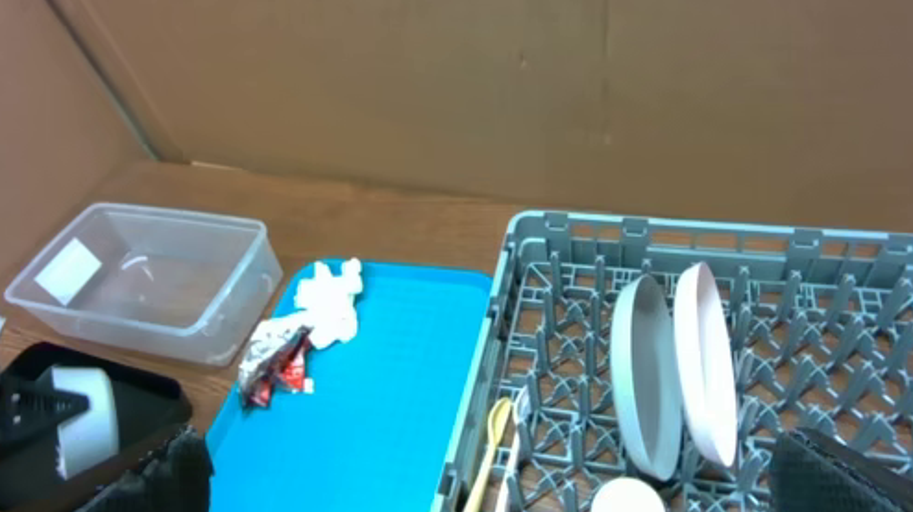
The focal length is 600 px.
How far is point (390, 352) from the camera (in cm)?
75.1
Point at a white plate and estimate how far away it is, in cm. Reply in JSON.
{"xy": [655, 396], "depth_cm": 56.9}
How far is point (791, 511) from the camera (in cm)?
8.9
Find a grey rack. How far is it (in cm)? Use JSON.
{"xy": [873, 363], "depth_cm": 63.8}
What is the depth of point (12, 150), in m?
0.94
